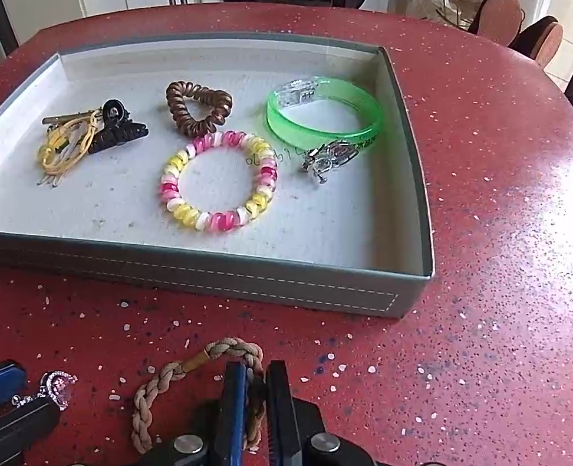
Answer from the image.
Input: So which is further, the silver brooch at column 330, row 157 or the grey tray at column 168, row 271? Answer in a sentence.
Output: From the camera's viewpoint, the farther of the silver brooch at column 330, row 157 and the grey tray at column 168, row 271 is the silver brooch.
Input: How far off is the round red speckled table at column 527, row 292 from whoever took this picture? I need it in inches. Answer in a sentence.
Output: The depth of the round red speckled table at column 527, row 292 is 6.6 inches.
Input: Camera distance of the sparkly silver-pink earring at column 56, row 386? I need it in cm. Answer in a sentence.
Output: In this image, the depth of the sparkly silver-pink earring at column 56, row 386 is roughly 12.6 centimeters.
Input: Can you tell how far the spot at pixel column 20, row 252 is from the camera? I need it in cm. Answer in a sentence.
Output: Seen from the camera, the spot at pixel column 20, row 252 lies at a depth of 14.3 centimeters.
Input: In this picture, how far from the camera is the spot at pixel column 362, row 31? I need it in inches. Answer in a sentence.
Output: The spot at pixel column 362, row 31 appears at a camera distance of 14.2 inches.
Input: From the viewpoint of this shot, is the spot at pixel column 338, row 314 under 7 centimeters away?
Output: Nope
